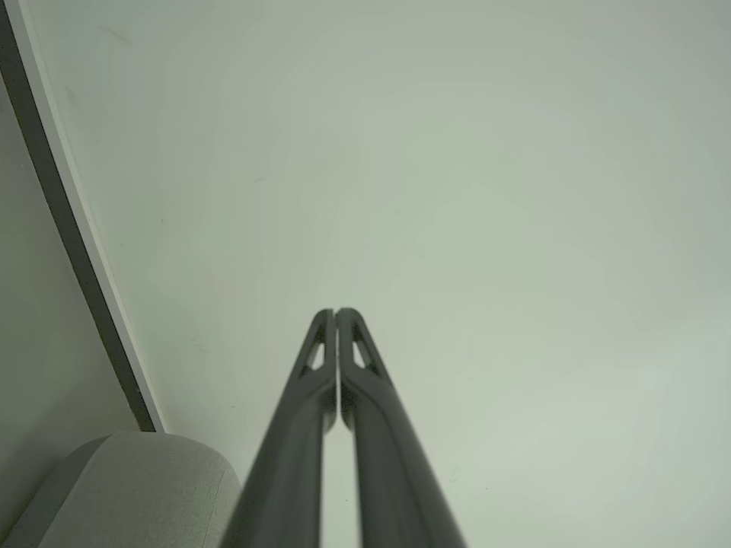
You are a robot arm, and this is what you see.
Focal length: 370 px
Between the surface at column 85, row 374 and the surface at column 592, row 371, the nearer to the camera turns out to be the surface at column 85, row 374.
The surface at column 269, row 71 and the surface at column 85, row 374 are 26.4 inches apart.
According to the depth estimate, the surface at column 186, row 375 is 31.4 inches from the camera.
